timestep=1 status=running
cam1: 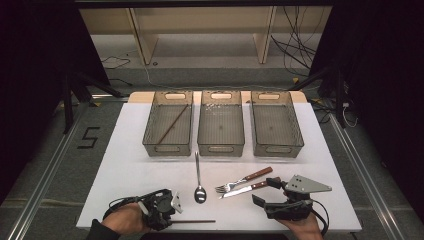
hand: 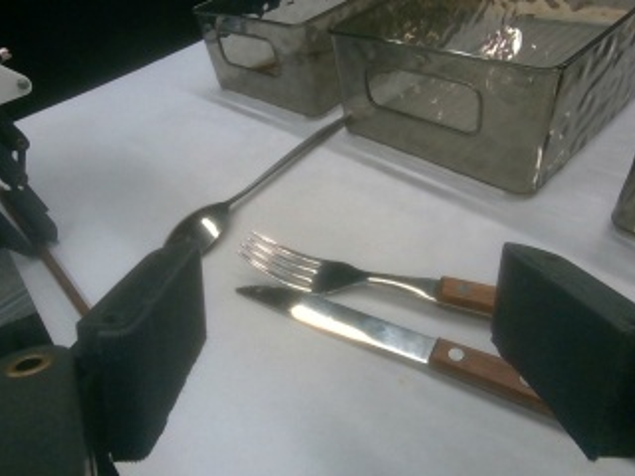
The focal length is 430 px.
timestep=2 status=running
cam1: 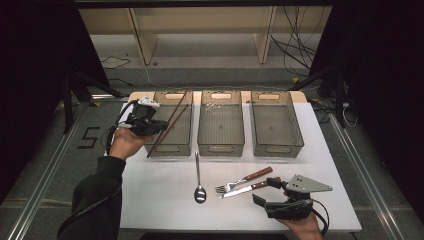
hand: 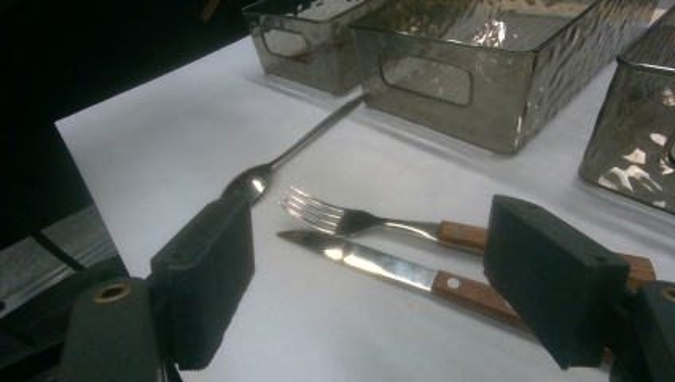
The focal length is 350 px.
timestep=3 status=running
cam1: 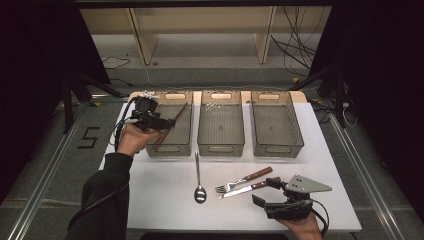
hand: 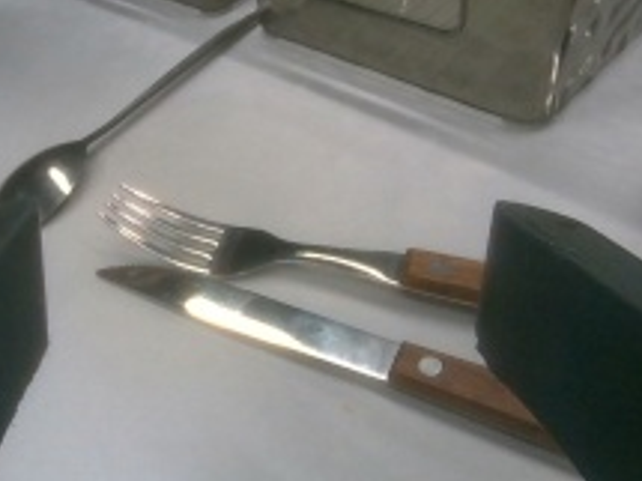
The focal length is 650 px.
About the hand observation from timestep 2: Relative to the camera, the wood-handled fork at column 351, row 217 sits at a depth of 23.0 centimeters.
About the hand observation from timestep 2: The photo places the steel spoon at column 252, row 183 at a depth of 27.9 centimeters.
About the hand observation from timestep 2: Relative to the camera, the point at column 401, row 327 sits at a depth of 17.3 centimeters.
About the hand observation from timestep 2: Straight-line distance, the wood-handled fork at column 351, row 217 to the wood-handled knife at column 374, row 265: 4.2 centimeters.
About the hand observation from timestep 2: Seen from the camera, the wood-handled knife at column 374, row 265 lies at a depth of 20.0 centimeters.
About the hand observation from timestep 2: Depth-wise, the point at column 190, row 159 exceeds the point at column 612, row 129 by 14.3 centimeters.
